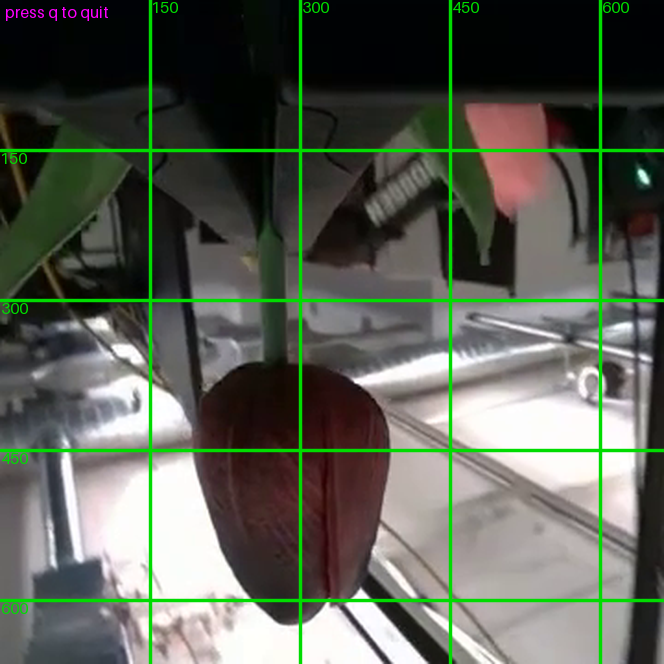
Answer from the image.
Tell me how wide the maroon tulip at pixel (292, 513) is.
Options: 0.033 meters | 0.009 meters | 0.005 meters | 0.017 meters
0.033 meters
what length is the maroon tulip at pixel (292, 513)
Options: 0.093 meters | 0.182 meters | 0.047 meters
0.047 meters
